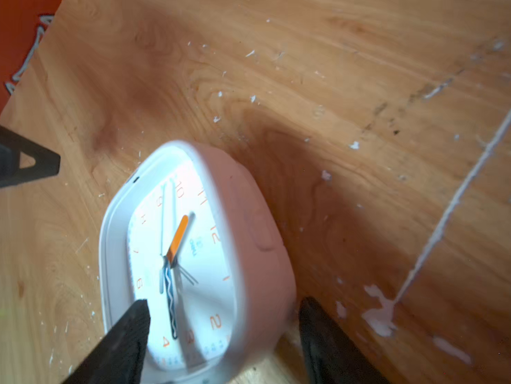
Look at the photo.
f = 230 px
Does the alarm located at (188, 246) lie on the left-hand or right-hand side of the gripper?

left

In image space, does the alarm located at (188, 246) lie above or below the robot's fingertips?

above

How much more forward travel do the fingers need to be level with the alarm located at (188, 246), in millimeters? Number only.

33

